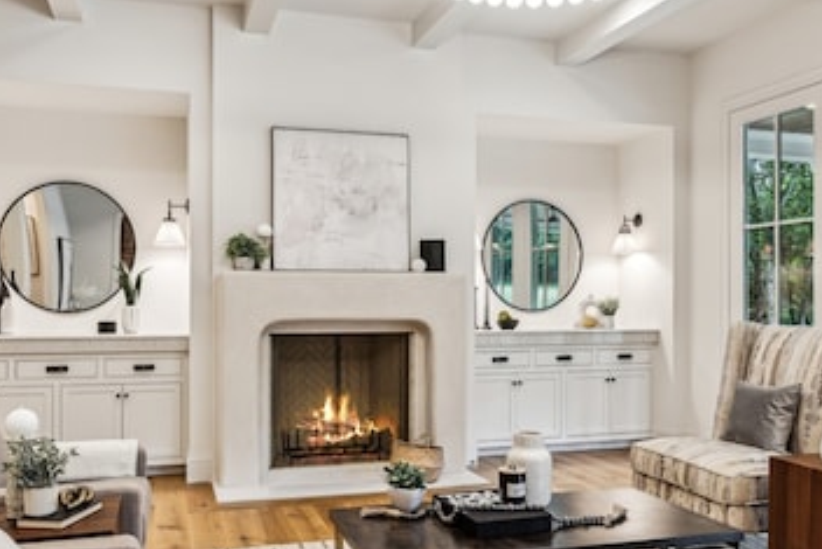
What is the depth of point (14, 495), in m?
2.41
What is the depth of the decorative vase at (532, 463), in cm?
264.1
